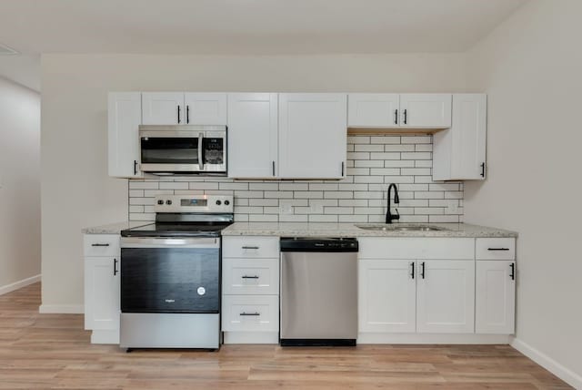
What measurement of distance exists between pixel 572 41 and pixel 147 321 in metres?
3.51

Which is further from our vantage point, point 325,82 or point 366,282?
point 325,82

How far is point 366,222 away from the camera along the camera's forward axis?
335 cm

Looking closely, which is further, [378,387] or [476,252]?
[476,252]

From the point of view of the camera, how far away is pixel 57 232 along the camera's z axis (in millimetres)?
3418

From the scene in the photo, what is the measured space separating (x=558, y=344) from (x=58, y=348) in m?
3.65

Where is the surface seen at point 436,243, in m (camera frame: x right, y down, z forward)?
(1.16, 0.39, 2.68)

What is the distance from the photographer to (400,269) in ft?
8.80

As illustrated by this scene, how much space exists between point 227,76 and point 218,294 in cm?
209

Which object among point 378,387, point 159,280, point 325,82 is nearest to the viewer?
point 378,387

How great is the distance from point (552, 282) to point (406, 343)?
1.14 metres

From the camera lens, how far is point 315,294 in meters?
2.63

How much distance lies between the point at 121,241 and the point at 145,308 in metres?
0.55

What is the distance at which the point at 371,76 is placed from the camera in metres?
3.34

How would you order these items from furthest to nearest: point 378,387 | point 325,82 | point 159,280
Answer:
1. point 325,82
2. point 159,280
3. point 378,387

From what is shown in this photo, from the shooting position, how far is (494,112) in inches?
113

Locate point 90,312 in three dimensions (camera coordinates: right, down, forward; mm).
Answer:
(-1603, 934, 2693)

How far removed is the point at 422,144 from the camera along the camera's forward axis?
3.33 meters

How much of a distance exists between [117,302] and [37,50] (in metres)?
2.62

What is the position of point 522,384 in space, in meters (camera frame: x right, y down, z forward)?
(1.50, 1.23, 2.18)

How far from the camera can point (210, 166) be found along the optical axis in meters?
2.96

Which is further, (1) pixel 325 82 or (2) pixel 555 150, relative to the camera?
(1) pixel 325 82

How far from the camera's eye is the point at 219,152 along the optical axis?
2945mm
